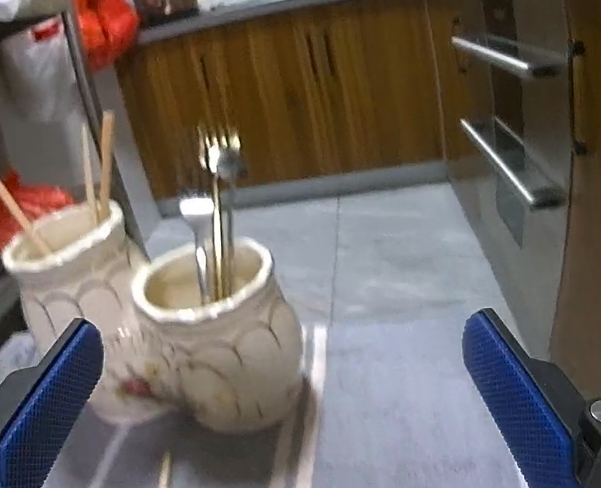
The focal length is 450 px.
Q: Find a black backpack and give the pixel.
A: This photo doesn't show any black backpack.
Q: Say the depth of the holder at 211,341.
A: About 221 mm.
